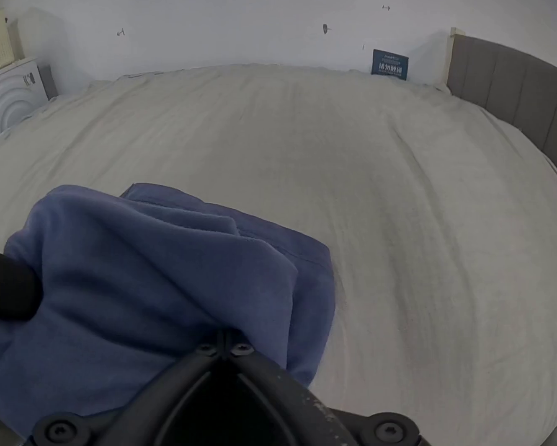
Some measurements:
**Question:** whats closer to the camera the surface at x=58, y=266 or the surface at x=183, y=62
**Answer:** Between the surface at x=58, y=266 and the surface at x=183, y=62, the one more in the foreground is the surface at x=58, y=266.

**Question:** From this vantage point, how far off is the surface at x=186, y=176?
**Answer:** Seen from the camera, the surface at x=186, y=176 lies at a depth of 8.9 inches.

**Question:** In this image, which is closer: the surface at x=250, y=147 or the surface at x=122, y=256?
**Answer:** Of the surface at x=122, y=256 and the surface at x=250, y=147, the one nearer the lens is the surface at x=122, y=256.

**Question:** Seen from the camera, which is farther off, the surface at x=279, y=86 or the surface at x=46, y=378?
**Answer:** As for the surface at x=279, y=86 and the surface at x=46, y=378, the farther away is the surface at x=279, y=86.

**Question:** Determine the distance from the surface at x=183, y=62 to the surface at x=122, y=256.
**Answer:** The real-world distance between the surface at x=183, y=62 and the surface at x=122, y=256 is approximately 46.1 inches.

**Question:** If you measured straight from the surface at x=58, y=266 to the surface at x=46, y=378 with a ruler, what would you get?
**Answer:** The surface at x=46, y=378 lies at a distance from the surface at x=58, y=266 of about 2.8 inches.

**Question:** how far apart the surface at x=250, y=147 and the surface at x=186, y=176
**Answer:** The distance of the surface at x=250, y=147 from the surface at x=186, y=176 is about 3.3 inches.

